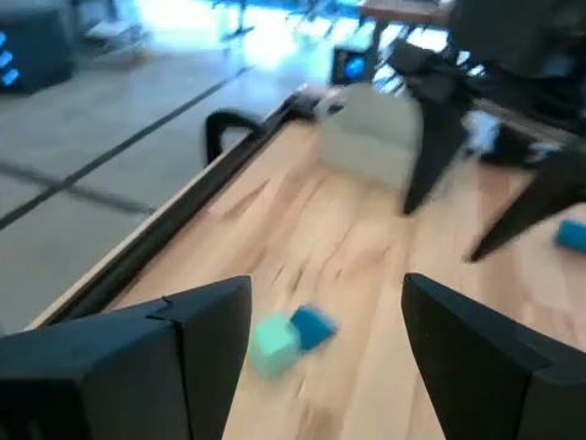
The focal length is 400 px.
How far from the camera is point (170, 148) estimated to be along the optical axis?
92.18 inches

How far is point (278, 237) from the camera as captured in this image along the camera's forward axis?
44.3 centimetres

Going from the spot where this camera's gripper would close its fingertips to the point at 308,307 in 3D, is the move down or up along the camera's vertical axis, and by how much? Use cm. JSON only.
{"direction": "down", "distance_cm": 5.7}

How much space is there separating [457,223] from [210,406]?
0.46 m

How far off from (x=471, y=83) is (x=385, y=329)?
8.39 inches

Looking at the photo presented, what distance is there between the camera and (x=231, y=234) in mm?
442

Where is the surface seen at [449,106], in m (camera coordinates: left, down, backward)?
(-0.094, -0.068, -0.238)

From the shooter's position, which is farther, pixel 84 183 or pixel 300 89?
pixel 84 183

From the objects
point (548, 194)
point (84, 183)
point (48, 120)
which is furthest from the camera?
point (48, 120)

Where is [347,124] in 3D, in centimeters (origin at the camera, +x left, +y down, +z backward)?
(-8.5, -15.1, -62.5)

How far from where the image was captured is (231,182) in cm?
52.6

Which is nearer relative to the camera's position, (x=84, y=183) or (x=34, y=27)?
(x=84, y=183)

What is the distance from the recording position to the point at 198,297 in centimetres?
8.6

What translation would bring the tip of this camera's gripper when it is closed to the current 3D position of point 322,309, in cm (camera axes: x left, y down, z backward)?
(-1.8, 6.3, -25.5)

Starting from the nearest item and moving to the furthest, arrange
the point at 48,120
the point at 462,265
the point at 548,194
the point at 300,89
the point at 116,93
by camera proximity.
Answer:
the point at 548,194 < the point at 462,265 < the point at 300,89 < the point at 48,120 < the point at 116,93

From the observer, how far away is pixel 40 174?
2052mm

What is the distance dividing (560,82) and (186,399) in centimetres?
22.3

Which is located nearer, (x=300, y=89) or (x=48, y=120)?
(x=300, y=89)

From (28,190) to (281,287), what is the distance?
2.03 metres

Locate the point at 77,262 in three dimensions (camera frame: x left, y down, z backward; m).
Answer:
(0.853, 0.167, -1.547)

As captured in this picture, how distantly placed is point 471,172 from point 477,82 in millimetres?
379

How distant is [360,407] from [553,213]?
0.19 m

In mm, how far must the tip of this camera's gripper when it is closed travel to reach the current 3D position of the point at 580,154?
163

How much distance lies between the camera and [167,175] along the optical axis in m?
2.10

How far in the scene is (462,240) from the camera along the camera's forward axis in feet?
1.49

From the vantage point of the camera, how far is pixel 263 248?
1.399 feet

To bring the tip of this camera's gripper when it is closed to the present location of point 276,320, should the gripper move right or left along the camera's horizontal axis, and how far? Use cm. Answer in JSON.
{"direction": "left", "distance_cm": 2.2}
